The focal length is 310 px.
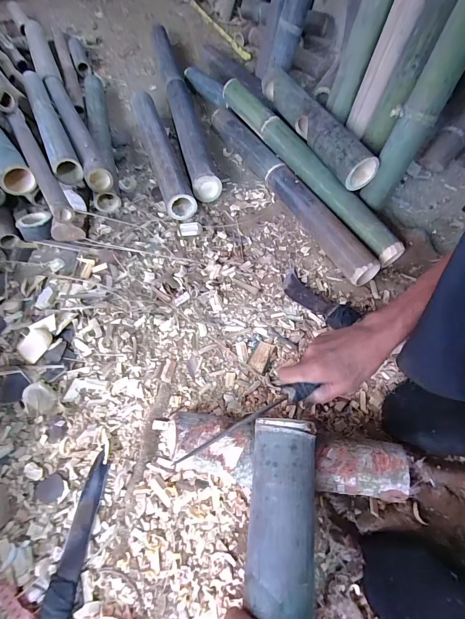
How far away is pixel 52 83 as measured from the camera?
3.223 ft

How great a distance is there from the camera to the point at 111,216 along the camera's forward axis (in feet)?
2.49

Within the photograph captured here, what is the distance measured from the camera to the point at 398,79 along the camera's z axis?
26.74 inches

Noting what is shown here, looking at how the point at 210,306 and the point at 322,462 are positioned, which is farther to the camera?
the point at 210,306

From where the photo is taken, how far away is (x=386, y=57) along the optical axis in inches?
27.25

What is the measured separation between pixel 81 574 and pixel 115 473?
0.398 ft

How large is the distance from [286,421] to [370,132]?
2.443 ft

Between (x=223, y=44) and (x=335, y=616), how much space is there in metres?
1.69

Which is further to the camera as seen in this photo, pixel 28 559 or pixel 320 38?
pixel 320 38

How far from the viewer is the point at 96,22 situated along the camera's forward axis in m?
1.40

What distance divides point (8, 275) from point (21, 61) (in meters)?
1.02

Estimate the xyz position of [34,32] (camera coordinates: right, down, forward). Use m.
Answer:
(-0.788, -1.107, 1.249)

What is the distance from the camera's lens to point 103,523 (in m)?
0.45

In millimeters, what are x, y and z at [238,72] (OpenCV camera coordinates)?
(20, -803, 1060)

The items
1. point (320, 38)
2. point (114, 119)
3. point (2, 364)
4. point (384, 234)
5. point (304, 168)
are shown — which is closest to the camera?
point (2, 364)

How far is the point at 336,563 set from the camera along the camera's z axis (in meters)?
0.41

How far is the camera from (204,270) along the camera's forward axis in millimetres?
665

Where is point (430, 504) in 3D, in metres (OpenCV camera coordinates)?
(0.279, 0.276, 0.442)

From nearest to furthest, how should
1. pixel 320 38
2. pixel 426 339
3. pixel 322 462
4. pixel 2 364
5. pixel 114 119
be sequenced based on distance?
pixel 426 339, pixel 322 462, pixel 2 364, pixel 114 119, pixel 320 38

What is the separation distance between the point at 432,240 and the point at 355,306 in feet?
0.85

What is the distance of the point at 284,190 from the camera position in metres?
0.71

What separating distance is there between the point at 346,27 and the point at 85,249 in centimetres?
120.5

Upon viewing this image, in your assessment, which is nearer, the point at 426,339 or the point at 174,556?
the point at 426,339
